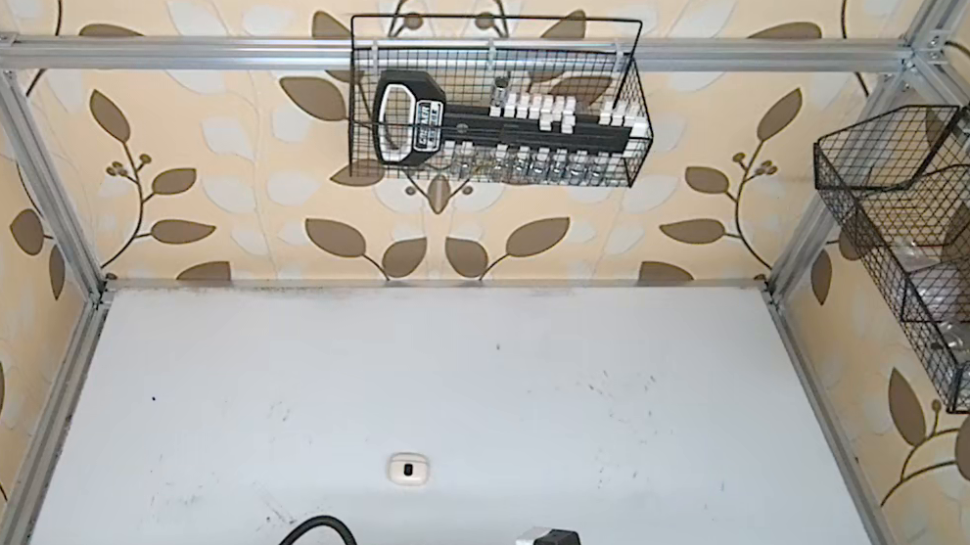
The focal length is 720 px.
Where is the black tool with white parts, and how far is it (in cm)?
(413, 125), 85.7 cm
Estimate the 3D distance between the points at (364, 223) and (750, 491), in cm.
69.1
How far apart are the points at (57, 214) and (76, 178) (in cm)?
7.2
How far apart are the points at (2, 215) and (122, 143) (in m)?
0.200
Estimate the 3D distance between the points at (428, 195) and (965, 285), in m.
0.691
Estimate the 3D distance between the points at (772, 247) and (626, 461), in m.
0.482
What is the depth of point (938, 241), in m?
0.844
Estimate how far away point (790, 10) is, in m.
0.902
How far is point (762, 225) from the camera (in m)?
1.156
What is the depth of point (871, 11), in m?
0.901
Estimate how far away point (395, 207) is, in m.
1.142
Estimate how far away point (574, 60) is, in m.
0.921
